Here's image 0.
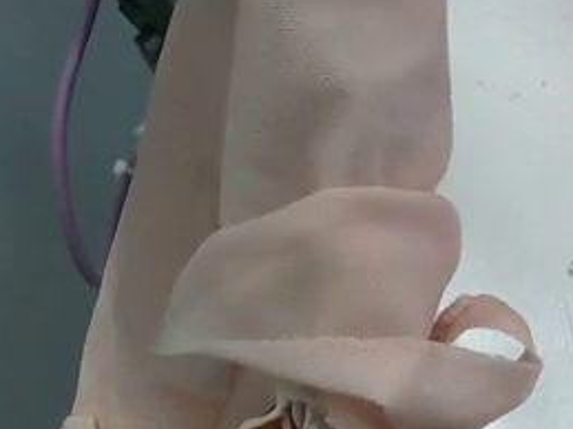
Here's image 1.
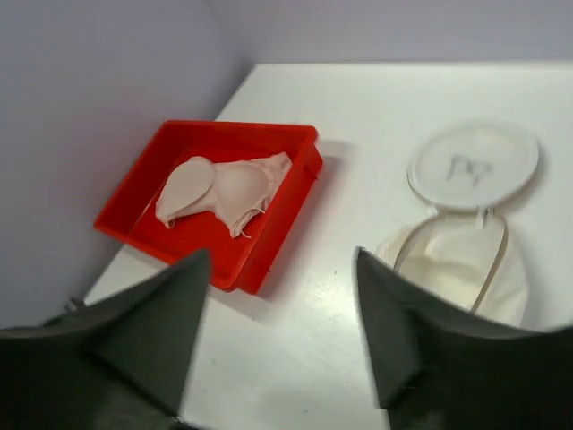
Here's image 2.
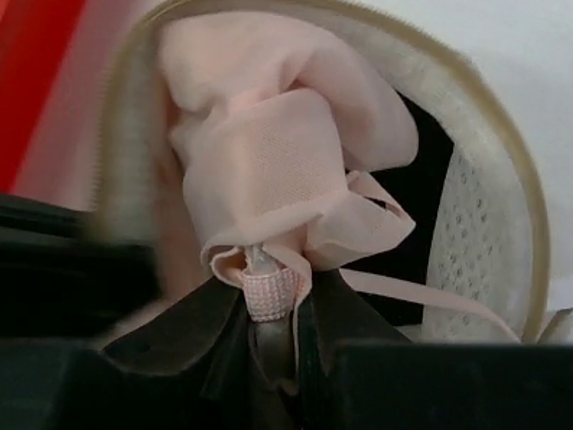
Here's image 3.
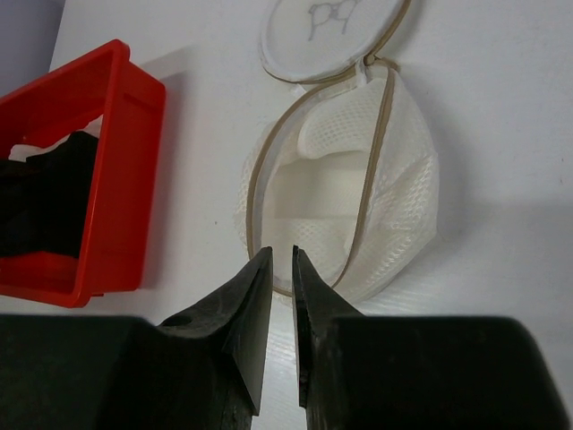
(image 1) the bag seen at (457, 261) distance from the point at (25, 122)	74.0cm
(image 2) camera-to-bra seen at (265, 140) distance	10.1cm
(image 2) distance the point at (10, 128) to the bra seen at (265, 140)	24.3cm
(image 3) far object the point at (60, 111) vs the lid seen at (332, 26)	the point at (60, 111)
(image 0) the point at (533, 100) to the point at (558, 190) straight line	6.3cm
